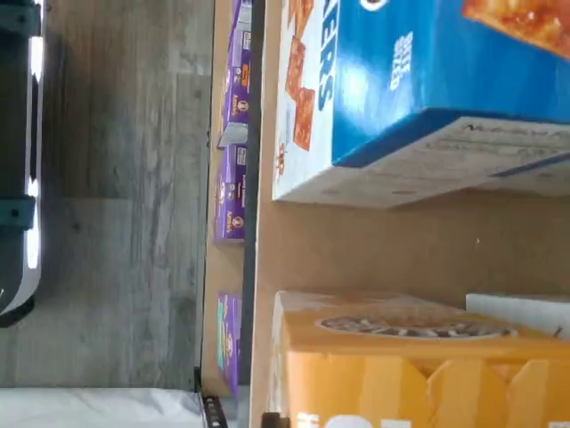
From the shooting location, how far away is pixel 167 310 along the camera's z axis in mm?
1009

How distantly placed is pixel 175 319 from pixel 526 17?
95.7 cm

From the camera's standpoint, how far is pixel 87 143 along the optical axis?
1.00 metres

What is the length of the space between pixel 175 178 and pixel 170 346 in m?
0.32

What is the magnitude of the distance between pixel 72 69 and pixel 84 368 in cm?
54.7

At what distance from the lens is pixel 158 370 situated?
1.00m

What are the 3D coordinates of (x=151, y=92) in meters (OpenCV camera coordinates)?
(-0.269, -0.251, 1.032)

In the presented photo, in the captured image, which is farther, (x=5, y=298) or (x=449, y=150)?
(x=5, y=298)

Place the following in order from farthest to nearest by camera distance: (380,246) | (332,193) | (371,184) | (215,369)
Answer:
(215,369) → (380,246) → (332,193) → (371,184)

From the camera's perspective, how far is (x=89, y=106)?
100.7 centimetres

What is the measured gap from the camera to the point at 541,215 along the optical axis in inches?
14.35

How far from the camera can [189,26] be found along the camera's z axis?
1.05m

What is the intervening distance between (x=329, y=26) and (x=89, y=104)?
89.7cm

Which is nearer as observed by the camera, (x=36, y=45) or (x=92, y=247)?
(x=36, y=45)

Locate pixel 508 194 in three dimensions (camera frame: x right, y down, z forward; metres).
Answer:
(0.144, -0.019, 0.360)

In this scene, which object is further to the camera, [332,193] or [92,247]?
[92,247]

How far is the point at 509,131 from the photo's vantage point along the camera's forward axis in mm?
137

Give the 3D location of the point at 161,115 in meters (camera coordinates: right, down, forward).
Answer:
(-0.251, -0.207, 1.032)

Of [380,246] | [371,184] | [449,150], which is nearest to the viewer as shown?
[449,150]

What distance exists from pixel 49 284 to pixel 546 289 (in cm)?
86.1

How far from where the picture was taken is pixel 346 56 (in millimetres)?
190

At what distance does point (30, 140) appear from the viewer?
693mm

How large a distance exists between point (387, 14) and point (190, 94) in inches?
36.94
